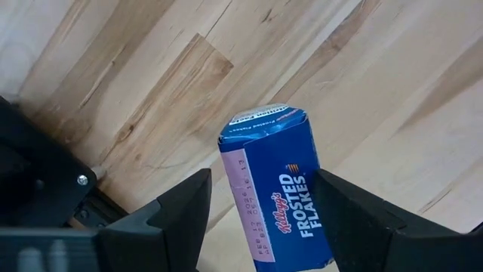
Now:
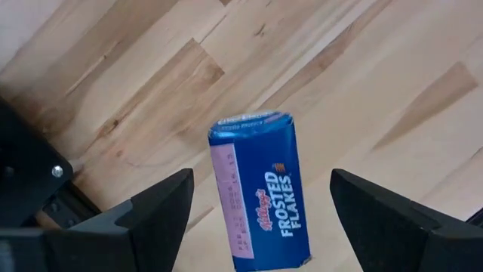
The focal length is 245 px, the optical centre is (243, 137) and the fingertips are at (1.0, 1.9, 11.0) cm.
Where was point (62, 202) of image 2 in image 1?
[90, 208]
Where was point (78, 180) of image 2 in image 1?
[103, 186]
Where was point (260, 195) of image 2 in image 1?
[276, 198]
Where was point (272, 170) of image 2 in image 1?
[286, 171]
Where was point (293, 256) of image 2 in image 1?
[315, 256]
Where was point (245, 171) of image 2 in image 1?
[259, 175]
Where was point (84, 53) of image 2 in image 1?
[93, 61]
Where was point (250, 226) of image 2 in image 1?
[269, 230]
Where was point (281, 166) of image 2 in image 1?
[295, 166]
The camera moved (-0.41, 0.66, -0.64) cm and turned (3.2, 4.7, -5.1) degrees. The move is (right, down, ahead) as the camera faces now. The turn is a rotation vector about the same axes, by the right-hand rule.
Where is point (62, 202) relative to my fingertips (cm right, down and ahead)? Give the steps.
Match in image 1: (90, 208)
Lens distortion: small
Corrected for the turn = (90, 208) rotated by (-3.2, -4.7, 5.1) degrees = (51, 212)
Parallax in x = 51 - 62 = -11 px
Pixels from centre = 51 - 243 = -192 px
Depth = (focal length * move right - pixels from centre * move ahead) / parallax = (245 * (-0.41) - (-192) * (-0.64)) / (-11) = (-100.45 - 122.88) / (-11) = -223.33 / (-11) = 20.3 cm
Right of the camera ≈ -15.2 cm
Down from the camera ≈ 5.4 cm
Offset = (right, down, depth) - fingertips = (-15.2, 5.4, 20.3) - (1.0, 1.9, 11.0) = (-16.2, 3.5, 9.3) cm
Between the fingers? no
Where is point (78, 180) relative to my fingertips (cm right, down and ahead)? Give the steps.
Match in image 1: (103, 186)
Lens distortion: small, but the shift is too small to rely on once the turn is undone
Estimated depth ≈ 23.5 cm
Right of the camera ≈ -16.0 cm
Down from the camera ≈ 4.2 cm
Offset = (right, down, depth) - fingertips = (-16.0, 4.2, 23.5) - (1.0, 1.9, 11.0) = (-17.0, 2.3, 12.5) cm
Between the fingers? no
